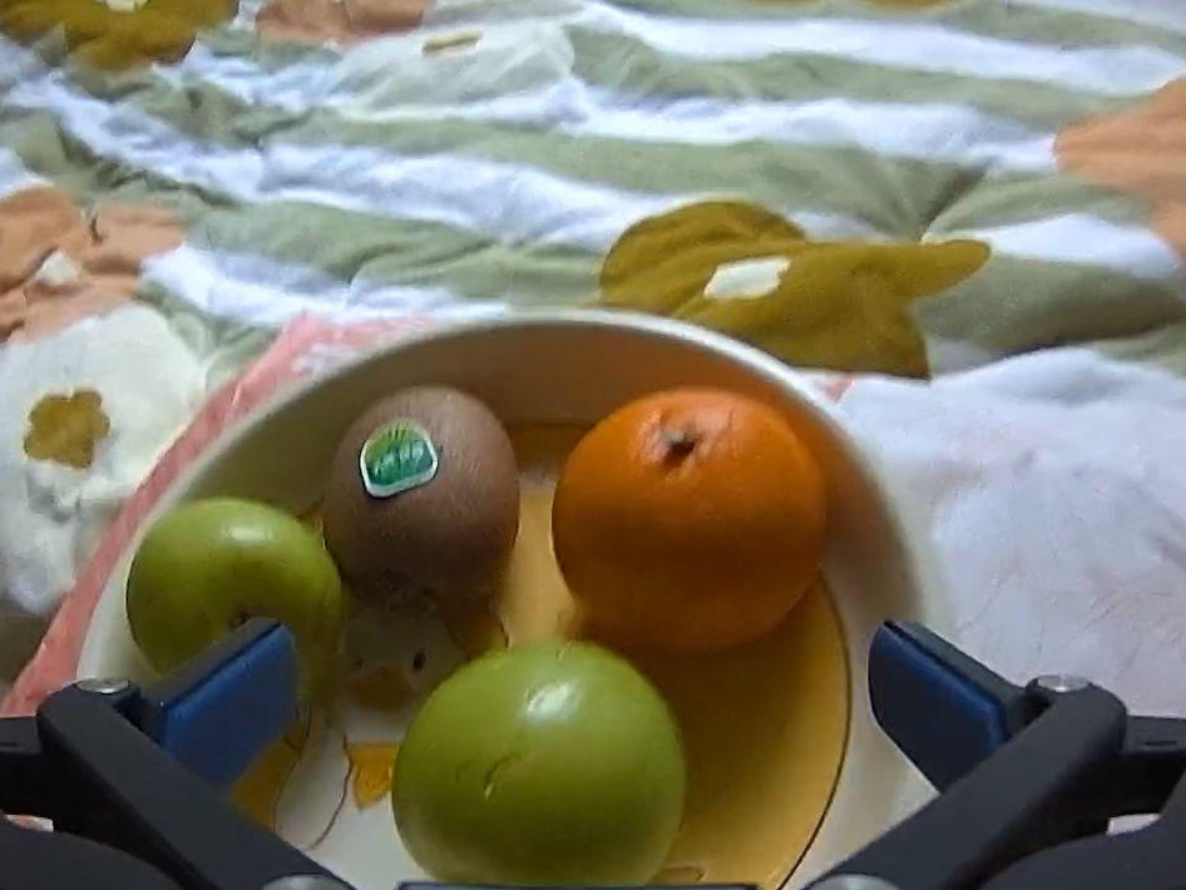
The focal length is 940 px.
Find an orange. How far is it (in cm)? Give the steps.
Pixel: (692, 500)
Edges: (553, 522), (826, 522)
Apparent size = 826 − 553 = 273 px
Real size ≈ 5.9 cm
Depth = focal length × real size ÷ apparent size = 940 × 5.9 ÷ 273 = 20.3 cm
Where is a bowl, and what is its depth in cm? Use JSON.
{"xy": [797, 777], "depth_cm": 18.4}
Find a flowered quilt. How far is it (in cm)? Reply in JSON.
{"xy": [1013, 156], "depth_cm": 63.6}
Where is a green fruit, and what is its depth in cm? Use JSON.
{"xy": [539, 766], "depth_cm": 13.1}
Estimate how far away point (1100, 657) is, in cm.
19.4
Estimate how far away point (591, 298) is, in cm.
61.7
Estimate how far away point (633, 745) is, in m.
0.136
